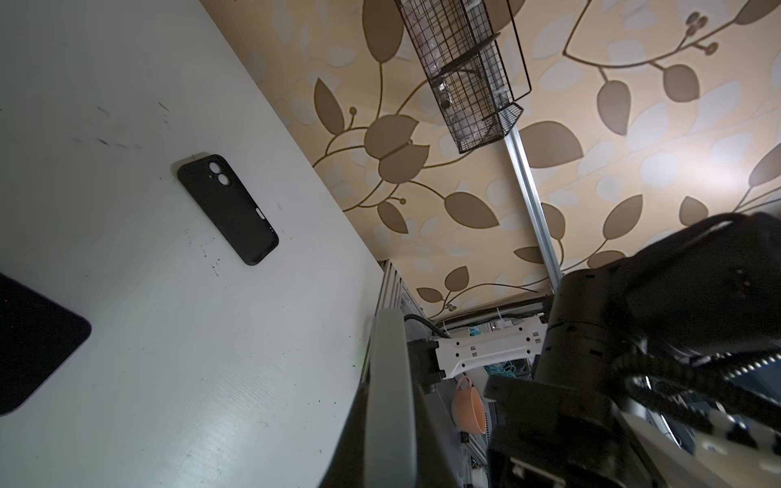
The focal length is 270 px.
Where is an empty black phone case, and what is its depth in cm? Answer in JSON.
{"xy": [228, 208], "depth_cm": 38.9}
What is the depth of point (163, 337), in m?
0.278
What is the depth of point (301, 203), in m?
0.541
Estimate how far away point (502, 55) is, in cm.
50.1
